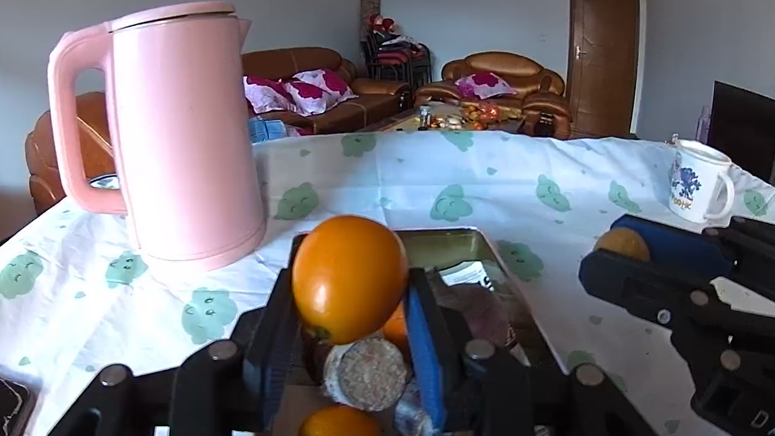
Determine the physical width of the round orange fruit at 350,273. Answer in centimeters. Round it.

The span of the round orange fruit at 350,273 from edge to edge is 3cm.

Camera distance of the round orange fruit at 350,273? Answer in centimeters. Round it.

The z-distance from the camera to the round orange fruit at 350,273 is 10cm.

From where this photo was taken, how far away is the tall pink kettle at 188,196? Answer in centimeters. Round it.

The estimated depth of the tall pink kettle at 188,196 from the camera is 29cm.

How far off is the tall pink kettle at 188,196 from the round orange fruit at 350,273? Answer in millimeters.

The real-world distance between the round orange fruit at 350,273 and the tall pink kettle at 188,196 is approximately 237mm.

